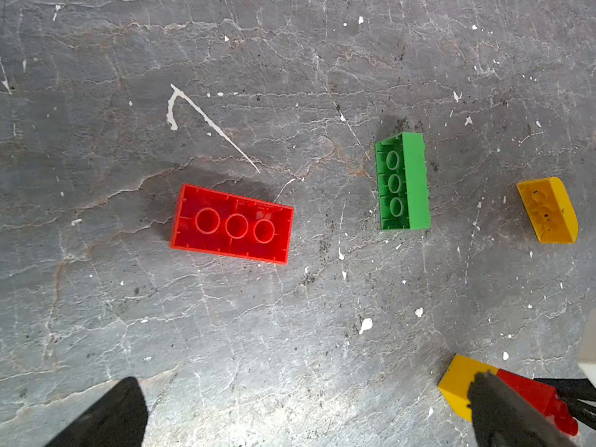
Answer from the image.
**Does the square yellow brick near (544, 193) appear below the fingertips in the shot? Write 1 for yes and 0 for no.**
0

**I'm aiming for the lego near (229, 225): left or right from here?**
left

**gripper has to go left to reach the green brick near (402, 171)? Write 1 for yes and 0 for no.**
0

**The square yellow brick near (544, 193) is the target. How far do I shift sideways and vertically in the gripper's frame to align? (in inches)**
8.8 in to the right; 2.1 in down

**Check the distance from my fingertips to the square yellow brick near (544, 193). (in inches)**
13.0 in

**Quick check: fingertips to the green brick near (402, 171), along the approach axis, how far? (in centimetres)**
17.0 cm

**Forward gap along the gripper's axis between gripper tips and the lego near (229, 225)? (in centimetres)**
10.6 cm

